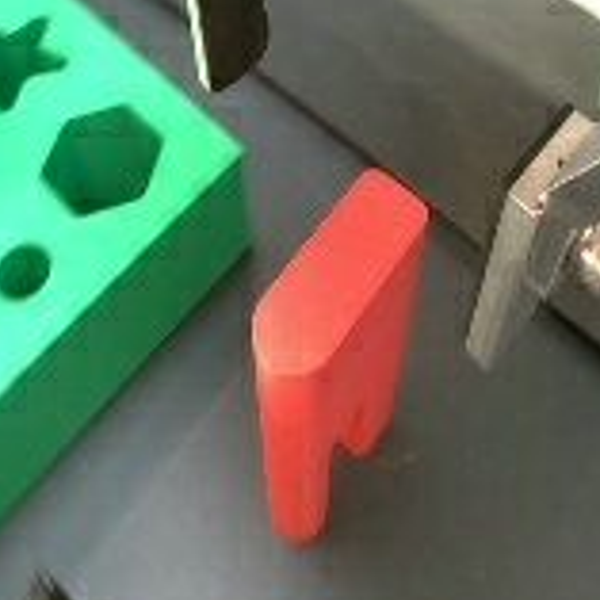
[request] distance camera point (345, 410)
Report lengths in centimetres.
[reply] Approximately 19.5 centimetres.
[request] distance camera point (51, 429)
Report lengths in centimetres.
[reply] Approximately 24.3 centimetres.
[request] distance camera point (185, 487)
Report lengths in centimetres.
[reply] Approximately 24.9 centimetres.
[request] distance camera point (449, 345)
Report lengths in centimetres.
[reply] Approximately 27.7 centimetres.
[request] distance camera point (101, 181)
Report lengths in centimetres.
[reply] Approximately 29.9 centimetres.
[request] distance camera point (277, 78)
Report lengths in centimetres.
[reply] Approximately 34.6 centimetres.
